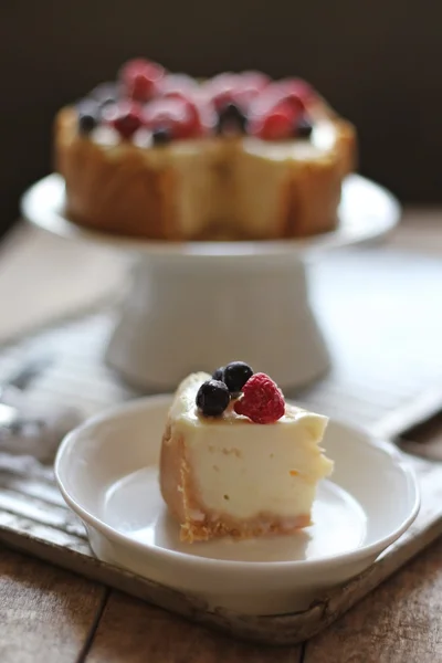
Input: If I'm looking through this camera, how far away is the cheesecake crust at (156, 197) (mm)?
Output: 820 mm
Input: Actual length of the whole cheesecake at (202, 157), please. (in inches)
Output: 6.5 in
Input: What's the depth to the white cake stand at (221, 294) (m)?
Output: 0.807 m
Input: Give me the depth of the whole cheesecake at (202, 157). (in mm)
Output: 846 mm
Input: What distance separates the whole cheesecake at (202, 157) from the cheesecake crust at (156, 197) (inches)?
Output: 1.7 in
